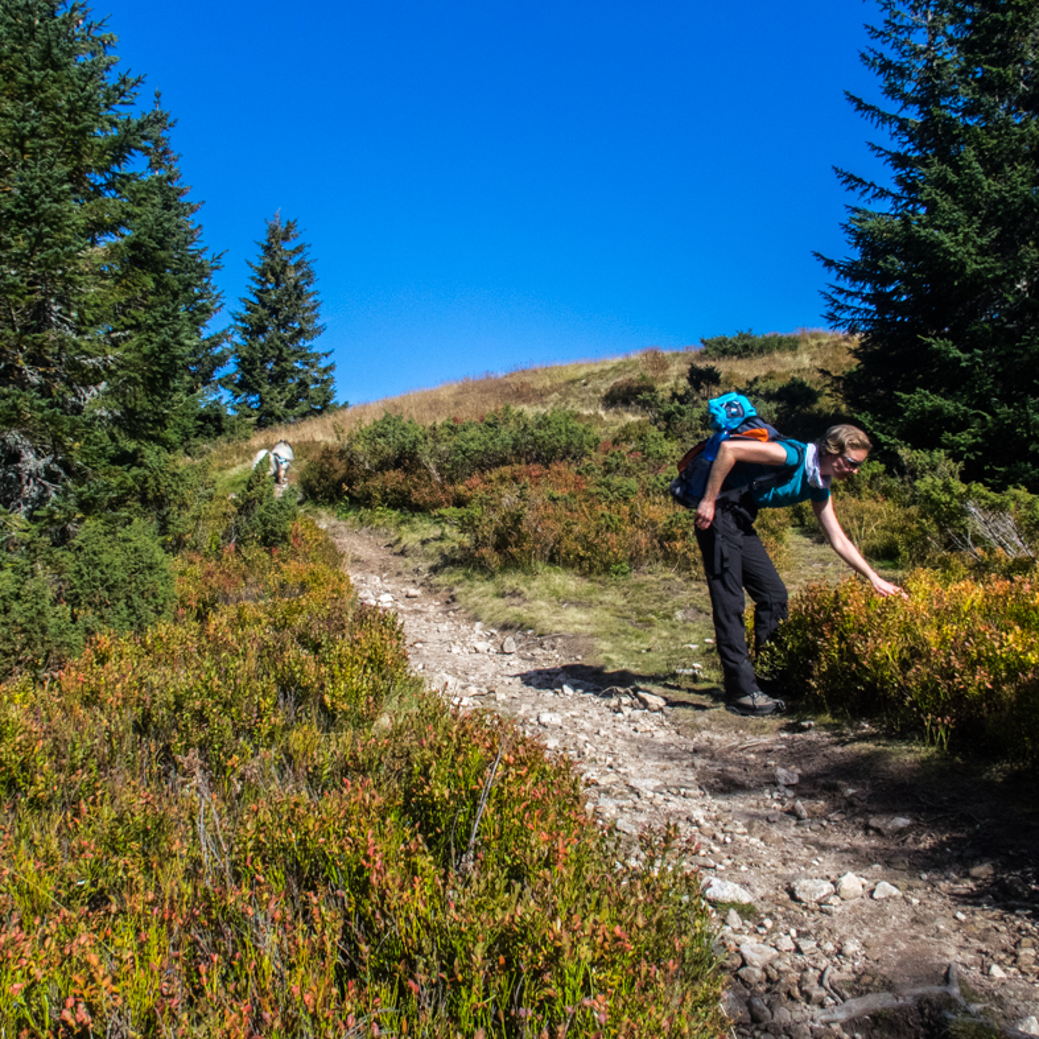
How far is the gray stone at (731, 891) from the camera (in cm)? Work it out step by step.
Endpoints: (701, 892), (754, 897)
True span ≈ 20.3 cm
Span in pixels = √((754 − 701)² + (897 − 892)²) = 53 px
Focal length ≈ 700 px
Distance = focal length × true span / span in pixels = 700 × 20.3 / 53 = 268.1 cm
